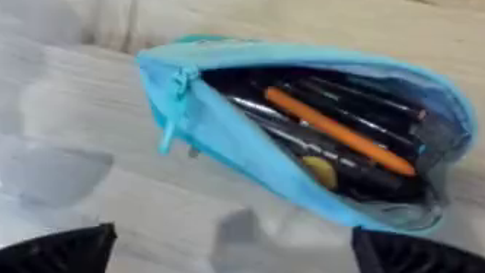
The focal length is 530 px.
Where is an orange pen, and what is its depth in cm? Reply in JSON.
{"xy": [341, 132], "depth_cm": 36.1}
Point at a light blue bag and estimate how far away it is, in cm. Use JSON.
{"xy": [236, 139], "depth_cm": 33.8}
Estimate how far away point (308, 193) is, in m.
0.316
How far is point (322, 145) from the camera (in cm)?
36.6
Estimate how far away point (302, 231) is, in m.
0.405
